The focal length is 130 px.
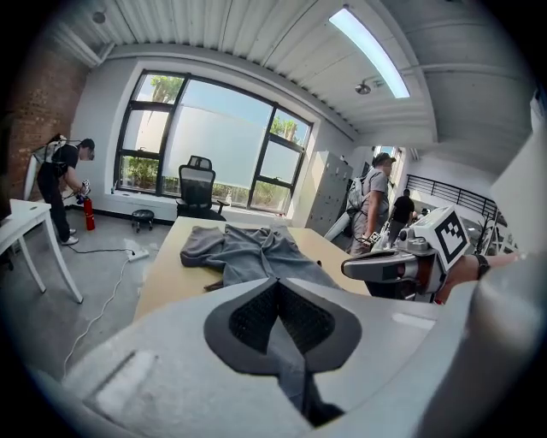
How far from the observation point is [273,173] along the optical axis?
2467 millimetres

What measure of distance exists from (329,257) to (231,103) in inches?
101.53

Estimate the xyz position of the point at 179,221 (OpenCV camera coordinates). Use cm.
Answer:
(-49.0, 3.1, 57.0)

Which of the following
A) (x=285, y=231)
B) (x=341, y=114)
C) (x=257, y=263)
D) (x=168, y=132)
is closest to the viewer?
(x=257, y=263)

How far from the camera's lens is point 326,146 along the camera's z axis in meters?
2.38

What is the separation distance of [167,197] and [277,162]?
2065 mm

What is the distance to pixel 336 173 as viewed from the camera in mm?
2157

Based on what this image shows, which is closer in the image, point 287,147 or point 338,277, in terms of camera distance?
point 338,277

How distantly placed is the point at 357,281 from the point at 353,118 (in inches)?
117.94

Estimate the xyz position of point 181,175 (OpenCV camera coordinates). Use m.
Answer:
(-1.114, -0.470, 1.308)

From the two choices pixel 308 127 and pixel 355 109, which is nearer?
pixel 355 109

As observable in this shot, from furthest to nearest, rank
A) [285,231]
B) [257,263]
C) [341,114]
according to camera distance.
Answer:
[341,114] > [285,231] > [257,263]

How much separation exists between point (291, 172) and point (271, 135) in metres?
0.83

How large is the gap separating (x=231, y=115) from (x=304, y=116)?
1.43 metres

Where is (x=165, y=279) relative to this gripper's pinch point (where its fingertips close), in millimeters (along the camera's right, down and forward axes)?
(-301, 119, 152)

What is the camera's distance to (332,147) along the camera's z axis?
8.056 feet

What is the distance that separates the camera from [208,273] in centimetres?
34.4

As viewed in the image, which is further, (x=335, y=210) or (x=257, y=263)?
(x=335, y=210)

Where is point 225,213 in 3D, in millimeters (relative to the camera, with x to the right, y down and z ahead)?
(-820, -27, 2043)

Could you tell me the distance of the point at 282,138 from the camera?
2247 mm

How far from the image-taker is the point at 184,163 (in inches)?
69.40

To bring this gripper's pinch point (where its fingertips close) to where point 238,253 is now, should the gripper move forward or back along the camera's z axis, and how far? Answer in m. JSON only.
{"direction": "forward", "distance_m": 0.337}

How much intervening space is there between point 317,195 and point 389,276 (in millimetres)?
2135

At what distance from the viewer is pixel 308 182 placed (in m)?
2.33

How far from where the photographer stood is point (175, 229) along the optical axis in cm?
49.1

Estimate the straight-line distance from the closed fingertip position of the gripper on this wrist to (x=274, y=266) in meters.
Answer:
0.37

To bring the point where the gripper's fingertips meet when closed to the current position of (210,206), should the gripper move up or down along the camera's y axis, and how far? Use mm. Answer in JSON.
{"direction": "up", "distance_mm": 173}
